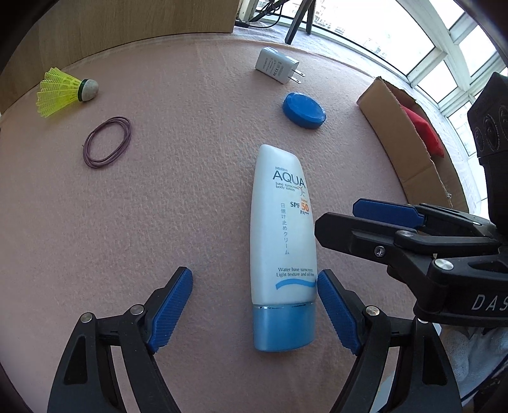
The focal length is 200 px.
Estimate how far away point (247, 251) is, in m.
0.133
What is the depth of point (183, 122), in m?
0.151
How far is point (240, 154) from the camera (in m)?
0.155
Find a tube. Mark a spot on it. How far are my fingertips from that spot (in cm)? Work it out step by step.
Where the fingertips would meet: at (254, 267), depth ≈ 13.1 cm
Tube: at (283, 241), depth ≈ 11.1 cm
Forward = object depth - fingertip depth = 11.1 - 13.1 = -2.0 cm
Right of the fingertips ≈ 1.6 cm
Down from the fingertips ≈ -2.0 cm
Total distance = sqrt(forward^2 + right^2 + down^2) = sqrt((-2.0)^2 + 1.6^2 + (-2.0)^2) = 3.2 cm
